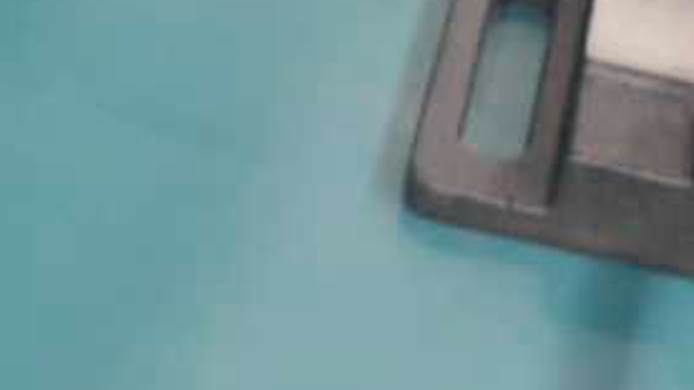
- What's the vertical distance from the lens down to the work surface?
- 26.3 cm
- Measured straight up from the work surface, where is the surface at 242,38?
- 0.0 cm
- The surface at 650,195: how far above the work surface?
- 2.1 cm
